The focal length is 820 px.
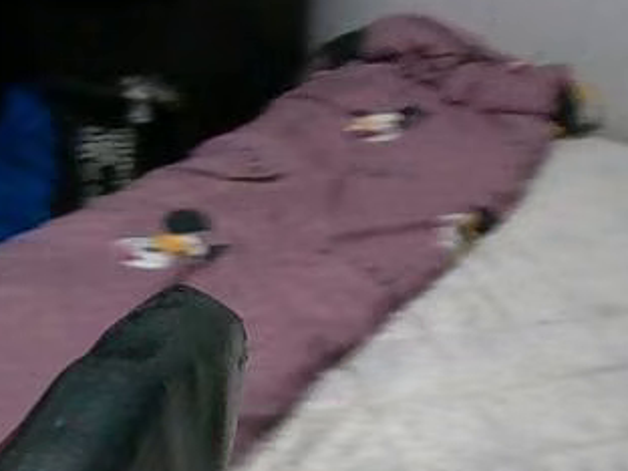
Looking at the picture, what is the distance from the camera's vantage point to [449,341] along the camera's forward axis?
782 millimetres

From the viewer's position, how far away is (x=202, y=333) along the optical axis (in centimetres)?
8.8

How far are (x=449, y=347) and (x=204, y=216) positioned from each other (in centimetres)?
34.0

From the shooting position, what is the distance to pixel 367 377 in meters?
0.727

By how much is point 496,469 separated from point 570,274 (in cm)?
35.0

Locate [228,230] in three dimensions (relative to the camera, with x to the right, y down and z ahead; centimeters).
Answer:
(-9.1, -0.4, 93.0)

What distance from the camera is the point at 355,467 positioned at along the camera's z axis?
62.1 centimetres

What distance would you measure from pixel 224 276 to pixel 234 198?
200 millimetres

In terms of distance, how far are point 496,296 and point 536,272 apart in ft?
0.253

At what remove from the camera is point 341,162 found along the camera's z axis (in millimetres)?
1085

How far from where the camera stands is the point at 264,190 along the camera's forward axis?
1.024 meters

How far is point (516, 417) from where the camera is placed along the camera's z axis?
26.66 inches

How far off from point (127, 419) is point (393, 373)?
0.678 meters

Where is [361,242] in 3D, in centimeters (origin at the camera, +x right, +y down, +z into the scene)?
(5.2, 0.8, 89.1)

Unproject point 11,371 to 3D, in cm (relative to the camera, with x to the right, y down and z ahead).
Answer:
(-23.9, 11.0, 69.3)

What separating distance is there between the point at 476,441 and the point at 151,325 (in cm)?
60.1

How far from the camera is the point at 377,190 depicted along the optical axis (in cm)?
101.4

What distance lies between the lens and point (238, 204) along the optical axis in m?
0.993
